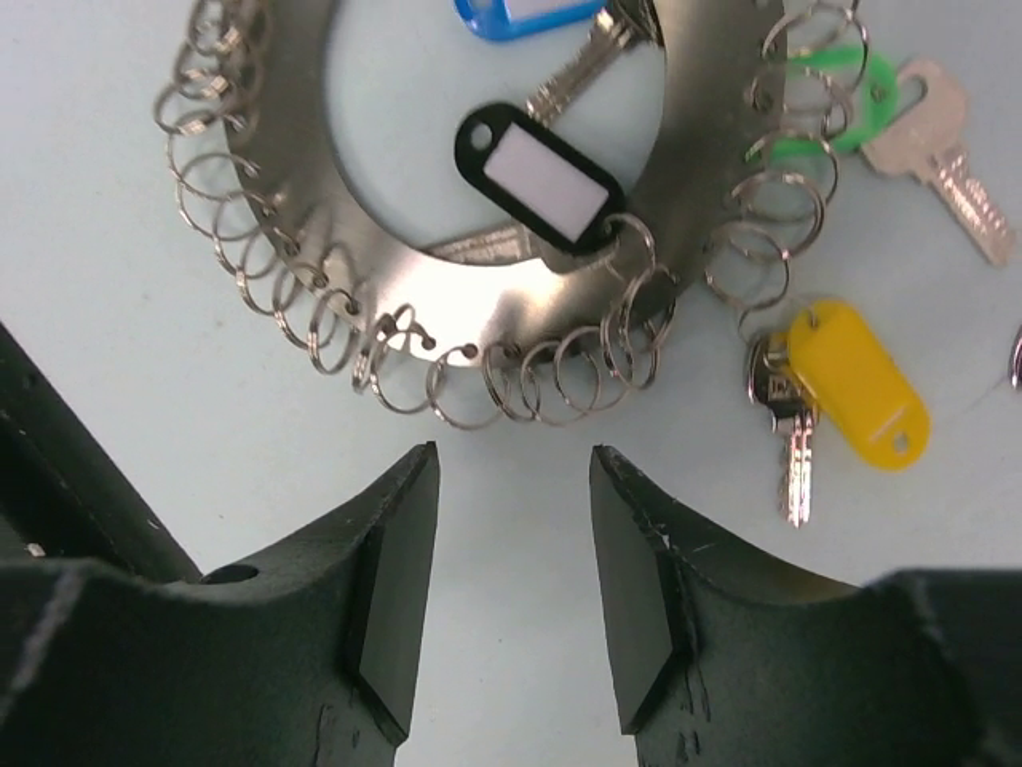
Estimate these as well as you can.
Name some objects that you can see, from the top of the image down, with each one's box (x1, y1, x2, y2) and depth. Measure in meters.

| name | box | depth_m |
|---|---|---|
| silver key | [430, 0, 663, 265] | 0.149 |
| green key tag | [771, 46, 901, 157] | 0.147 |
| silver key | [862, 59, 1017, 267] | 0.149 |
| black key tag | [455, 104, 626, 256] | 0.158 |
| metal ring with loops | [746, 128, 840, 224] | 0.149 |
| metal ring with loops | [166, 134, 260, 203] | 0.170 |
| metal ring with loops | [735, 169, 827, 264] | 0.153 |
| metal ring with loops | [176, 185, 276, 243] | 0.168 |
| metal ring with loops | [271, 264, 340, 352] | 0.171 |
| metal ring with loops | [305, 288, 361, 376] | 0.173 |
| yellow key tag | [787, 299, 931, 470] | 0.155 |
| metal ring with loops | [367, 323, 446, 415] | 0.173 |
| silver key | [747, 334, 819, 527] | 0.163 |
| metal ring with loops | [519, 340, 604, 428] | 0.170 |
| metal ring with loops | [481, 342, 537, 423] | 0.169 |
| metal ring with loops | [426, 344, 505, 431] | 0.173 |

